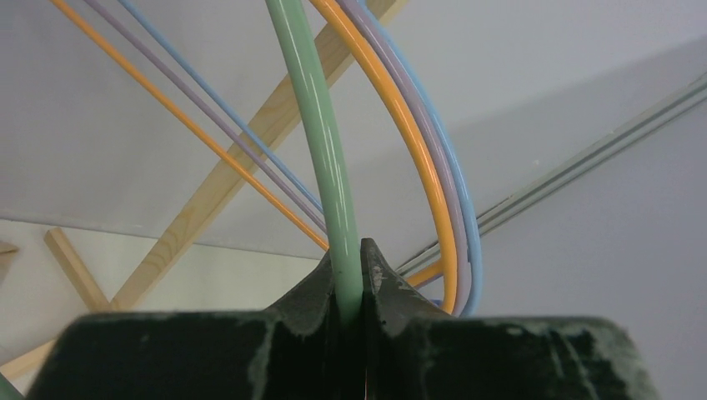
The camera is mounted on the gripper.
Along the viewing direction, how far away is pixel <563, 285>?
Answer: 69.1cm
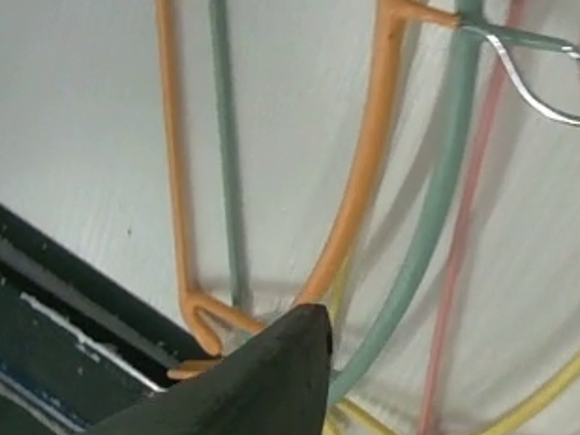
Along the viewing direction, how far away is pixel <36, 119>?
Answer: 39.6cm
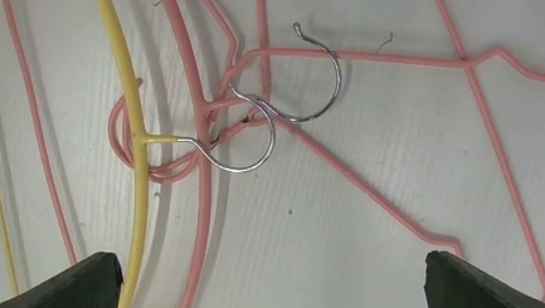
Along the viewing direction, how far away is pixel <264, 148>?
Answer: 35.0cm
